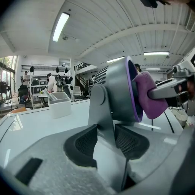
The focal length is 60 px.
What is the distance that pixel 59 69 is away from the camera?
2469 millimetres

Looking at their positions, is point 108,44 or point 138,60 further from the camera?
point 138,60

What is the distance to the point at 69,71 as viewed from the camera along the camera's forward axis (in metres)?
3.020

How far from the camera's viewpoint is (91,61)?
3.863m

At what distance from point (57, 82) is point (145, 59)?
15.942ft

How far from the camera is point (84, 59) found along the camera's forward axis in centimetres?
350.6

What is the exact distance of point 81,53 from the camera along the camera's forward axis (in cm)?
290.8

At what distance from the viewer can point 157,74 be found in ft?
11.555

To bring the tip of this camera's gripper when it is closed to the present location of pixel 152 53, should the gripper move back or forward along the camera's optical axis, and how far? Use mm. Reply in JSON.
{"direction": "forward", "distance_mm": 1323}

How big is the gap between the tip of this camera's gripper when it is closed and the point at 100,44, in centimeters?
298.8

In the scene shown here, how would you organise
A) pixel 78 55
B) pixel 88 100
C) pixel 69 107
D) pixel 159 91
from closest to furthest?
pixel 159 91 → pixel 69 107 → pixel 88 100 → pixel 78 55

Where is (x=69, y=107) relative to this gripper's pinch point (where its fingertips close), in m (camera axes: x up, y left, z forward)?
(0.006, 0.151, 0.145)

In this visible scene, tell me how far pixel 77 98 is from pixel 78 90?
2.176 ft

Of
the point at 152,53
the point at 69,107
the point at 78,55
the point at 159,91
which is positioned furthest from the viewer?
the point at 78,55

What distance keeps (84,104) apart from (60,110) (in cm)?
20.2

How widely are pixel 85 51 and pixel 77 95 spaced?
2428mm

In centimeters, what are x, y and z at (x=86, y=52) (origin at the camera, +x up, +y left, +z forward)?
(243.9, 70.4, 265.3)

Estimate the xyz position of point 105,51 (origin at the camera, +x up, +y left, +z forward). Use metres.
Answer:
(2.557, -0.338, 2.657)

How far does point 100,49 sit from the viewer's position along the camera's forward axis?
2.433m

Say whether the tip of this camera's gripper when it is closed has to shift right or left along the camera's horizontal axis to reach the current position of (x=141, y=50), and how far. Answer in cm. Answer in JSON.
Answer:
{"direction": "right", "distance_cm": 210.5}

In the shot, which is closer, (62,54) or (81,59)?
(62,54)

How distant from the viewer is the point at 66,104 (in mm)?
239

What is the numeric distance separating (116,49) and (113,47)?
0.844 feet

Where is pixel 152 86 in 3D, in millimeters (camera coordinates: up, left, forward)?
(25, -124, 96)

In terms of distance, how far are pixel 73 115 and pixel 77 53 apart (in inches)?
155.14

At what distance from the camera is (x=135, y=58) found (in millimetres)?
2802

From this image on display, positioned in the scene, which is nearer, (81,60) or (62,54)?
(62,54)
